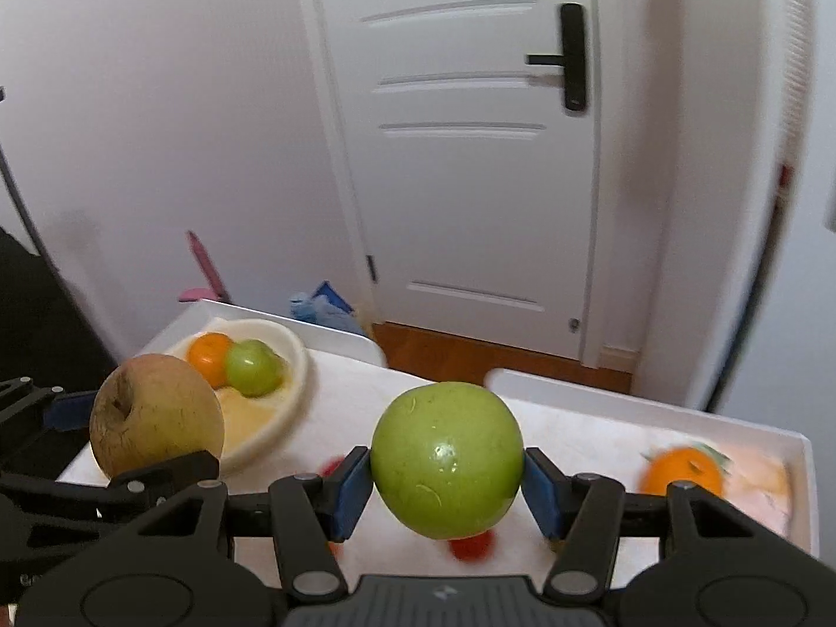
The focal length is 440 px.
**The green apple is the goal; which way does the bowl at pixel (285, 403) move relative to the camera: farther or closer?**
closer

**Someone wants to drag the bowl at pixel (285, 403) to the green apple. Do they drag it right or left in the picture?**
right

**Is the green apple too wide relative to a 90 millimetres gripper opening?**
no

